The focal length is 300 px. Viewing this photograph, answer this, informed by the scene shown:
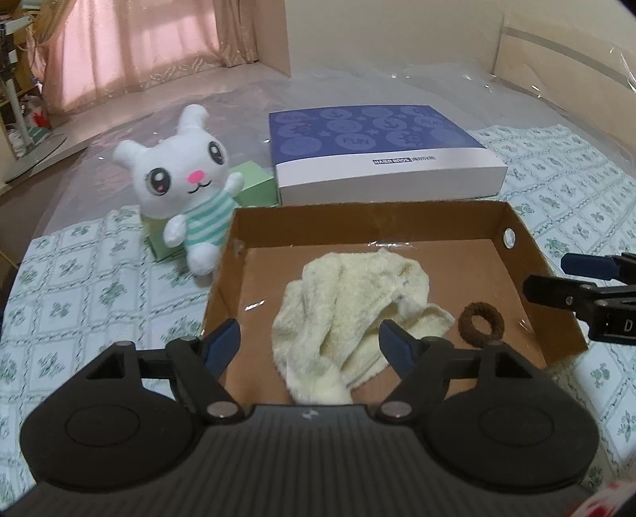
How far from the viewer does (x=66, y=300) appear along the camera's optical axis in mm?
305

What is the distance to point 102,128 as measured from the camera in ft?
2.961

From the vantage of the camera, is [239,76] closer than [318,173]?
No

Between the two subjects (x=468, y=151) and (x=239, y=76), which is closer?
(x=468, y=151)

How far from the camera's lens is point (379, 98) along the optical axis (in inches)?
29.35

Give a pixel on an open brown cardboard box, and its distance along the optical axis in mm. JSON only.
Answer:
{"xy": [358, 227], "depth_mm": 339}

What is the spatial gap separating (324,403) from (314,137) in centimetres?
38.6

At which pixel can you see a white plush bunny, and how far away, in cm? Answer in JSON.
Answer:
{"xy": [182, 187], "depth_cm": 28.5}

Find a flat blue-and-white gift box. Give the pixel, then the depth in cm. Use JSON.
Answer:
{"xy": [377, 151], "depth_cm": 40.6}

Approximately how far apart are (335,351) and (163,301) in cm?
21.4

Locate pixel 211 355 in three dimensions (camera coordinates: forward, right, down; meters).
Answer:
(0.107, -0.038, 0.040)

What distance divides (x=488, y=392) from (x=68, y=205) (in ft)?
2.276

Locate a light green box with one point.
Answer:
(250, 183)

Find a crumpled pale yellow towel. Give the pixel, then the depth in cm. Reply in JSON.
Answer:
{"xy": [349, 310], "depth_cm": 22.4}

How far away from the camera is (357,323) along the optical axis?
8.68 inches

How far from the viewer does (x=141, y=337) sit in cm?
27.2

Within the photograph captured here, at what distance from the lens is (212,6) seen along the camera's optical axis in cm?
118.5

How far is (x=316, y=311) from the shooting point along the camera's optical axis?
21.2 centimetres

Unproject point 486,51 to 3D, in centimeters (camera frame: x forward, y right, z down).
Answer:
(114.4, 98.4, -111.7)

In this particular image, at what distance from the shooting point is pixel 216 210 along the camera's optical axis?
0.318m

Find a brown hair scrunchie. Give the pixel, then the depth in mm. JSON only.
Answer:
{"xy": [481, 322], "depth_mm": 266}

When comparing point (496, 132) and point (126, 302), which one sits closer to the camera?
point (126, 302)

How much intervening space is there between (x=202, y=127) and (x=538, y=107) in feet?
4.263
